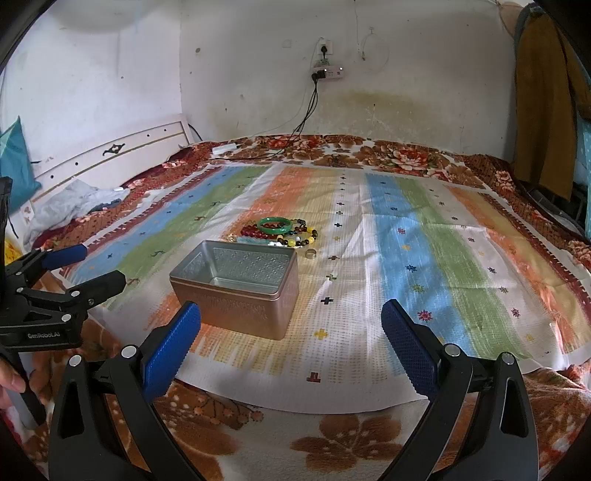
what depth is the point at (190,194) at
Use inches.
About 27.1 in
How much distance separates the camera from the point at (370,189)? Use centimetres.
About 67.7 cm
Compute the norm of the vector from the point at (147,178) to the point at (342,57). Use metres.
About 1.149 m
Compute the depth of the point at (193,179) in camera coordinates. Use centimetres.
About 84.1 cm
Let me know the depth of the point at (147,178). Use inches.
About 34.1 in
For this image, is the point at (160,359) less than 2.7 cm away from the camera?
No
